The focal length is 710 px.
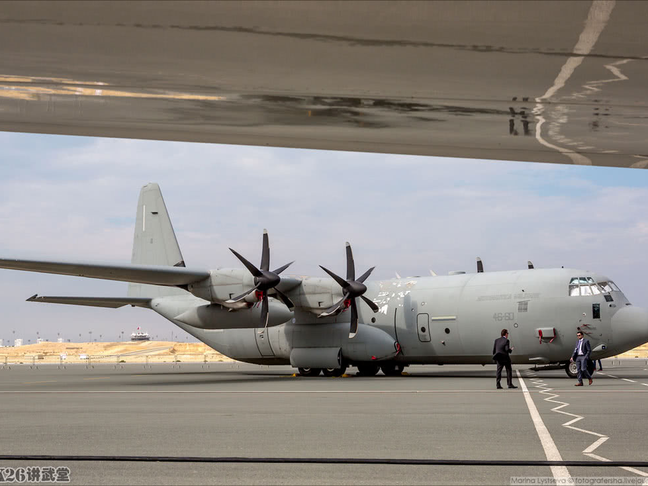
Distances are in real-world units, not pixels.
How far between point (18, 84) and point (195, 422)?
8.84 meters

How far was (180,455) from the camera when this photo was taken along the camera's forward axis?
25.3ft

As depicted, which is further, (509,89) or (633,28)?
(509,89)

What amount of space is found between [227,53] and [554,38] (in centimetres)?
110

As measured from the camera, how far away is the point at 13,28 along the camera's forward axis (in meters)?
2.22

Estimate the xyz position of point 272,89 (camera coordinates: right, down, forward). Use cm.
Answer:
(-21, -62, 288)

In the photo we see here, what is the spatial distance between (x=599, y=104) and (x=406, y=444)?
20.0 ft

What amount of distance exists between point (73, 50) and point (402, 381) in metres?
20.7

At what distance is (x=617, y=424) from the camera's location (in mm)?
10328

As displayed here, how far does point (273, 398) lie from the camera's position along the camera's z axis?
15.6 m

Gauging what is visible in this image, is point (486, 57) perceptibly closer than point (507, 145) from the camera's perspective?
Yes

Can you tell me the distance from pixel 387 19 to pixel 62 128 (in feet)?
6.28

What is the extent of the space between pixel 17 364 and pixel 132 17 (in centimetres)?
6601

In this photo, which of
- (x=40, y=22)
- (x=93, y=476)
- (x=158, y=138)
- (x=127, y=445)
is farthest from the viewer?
(x=127, y=445)

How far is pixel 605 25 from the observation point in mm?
2224

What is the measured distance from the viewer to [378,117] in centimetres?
332

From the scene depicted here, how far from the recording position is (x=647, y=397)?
49.8ft

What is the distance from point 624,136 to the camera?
373 centimetres

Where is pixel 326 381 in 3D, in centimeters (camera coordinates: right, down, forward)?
(9, 457, 2344)

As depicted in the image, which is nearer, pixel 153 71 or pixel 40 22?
pixel 40 22

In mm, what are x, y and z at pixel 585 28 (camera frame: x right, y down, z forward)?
(826, -676, 2247)

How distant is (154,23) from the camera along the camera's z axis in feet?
7.25

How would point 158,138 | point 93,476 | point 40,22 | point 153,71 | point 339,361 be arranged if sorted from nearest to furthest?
point 40,22 < point 153,71 < point 158,138 < point 93,476 < point 339,361
